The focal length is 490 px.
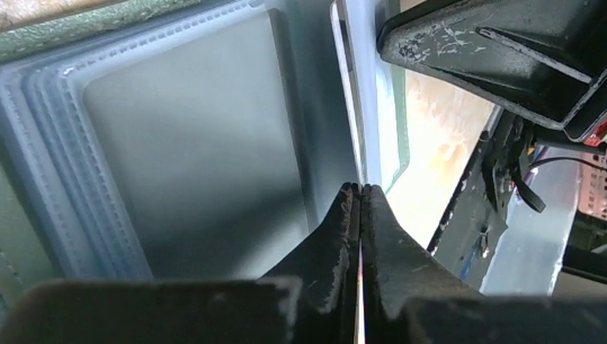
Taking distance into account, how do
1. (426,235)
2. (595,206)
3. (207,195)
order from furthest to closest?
(595,206)
(426,235)
(207,195)

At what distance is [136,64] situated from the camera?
0.353ft

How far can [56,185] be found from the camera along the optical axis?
10.1cm

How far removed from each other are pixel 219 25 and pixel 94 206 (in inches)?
2.01

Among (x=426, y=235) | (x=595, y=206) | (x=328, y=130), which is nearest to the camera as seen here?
(x=328, y=130)

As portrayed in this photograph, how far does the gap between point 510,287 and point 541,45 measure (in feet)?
1.247

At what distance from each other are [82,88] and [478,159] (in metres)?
0.280

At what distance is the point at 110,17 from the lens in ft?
0.336

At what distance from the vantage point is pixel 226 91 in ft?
0.425

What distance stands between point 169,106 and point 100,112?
0.016m

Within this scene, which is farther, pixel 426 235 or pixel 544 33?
pixel 426 235

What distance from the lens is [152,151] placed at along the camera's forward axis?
0.116m

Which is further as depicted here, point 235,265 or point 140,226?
point 235,265

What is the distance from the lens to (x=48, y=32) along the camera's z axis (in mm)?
94

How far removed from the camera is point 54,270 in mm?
105

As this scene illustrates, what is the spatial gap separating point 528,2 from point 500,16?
0.035 feet

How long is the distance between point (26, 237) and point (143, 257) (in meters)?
0.026

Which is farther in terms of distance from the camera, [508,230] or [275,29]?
[508,230]

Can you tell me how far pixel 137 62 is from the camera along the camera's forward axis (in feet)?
0.353

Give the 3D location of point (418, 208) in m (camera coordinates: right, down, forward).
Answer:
(0.063, 0.020, 0.262)

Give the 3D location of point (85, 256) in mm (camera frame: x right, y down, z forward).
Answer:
(-45, 17, 109)

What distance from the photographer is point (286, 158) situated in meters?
0.155

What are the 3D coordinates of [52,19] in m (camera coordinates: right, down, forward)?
(-0.047, -0.029, 0.095)
